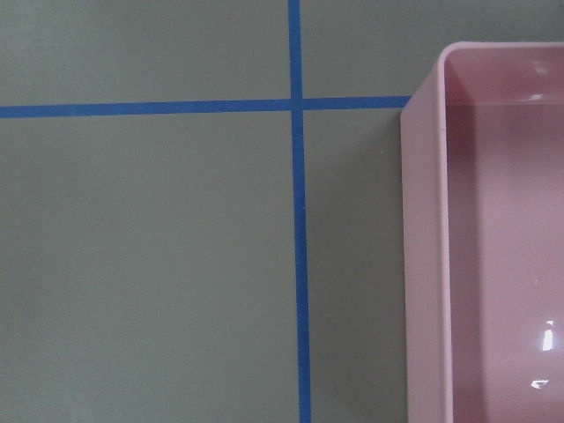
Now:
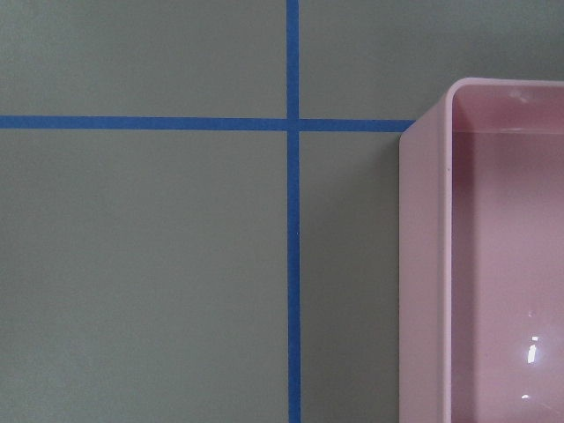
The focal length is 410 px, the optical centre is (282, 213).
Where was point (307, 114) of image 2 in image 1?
[310, 93]
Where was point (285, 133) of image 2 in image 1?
[289, 113]
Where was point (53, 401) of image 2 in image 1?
[74, 374]
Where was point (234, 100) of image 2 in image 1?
[240, 83]
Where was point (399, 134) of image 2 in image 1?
[400, 110]
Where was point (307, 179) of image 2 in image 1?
[311, 157]
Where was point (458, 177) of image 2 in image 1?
[462, 151]
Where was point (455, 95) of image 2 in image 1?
[449, 62]
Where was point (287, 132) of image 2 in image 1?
[292, 112]
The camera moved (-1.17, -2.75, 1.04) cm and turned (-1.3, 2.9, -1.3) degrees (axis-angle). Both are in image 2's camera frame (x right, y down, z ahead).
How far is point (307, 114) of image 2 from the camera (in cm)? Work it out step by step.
Same point in image 1: (310, 93)
Lens distortion: small
With the camera's turn undone = (310, 93) rotated by (1.3, -2.9, 1.3) degrees = (292, 84)
Parallax in y = 84 - 114 = -30 px
Pixels from centre = 84 - 213 = -129 px
Depth = (focal length × move down - pixels from centre × move ahead) / parallax = (410 × (-2.75) - (-129) × 1.04) / (-30) = (-1127.5 - (-134.16)) / (-30) = -993.34 / (-30) = 33.1 cm
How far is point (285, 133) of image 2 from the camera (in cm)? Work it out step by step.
Same point in image 1: (289, 113)
Lens distortion: small
With the camera's turn undone = (289, 113) rotated by (1.3, -2.9, 1.3) degrees = (271, 103)
Parallax in y = 103 - 133 = -30 px
Pixels from centre = 103 - 213 = -110 px
Depth = (focal length × move down - pixels from centre × move ahead) / parallax = (410 × (-2.75) - (-110) × 1.04) / (-30) = (-1127.5 - (-114.4)) / (-30) = -1013.1 / (-30) = 33.8 cm
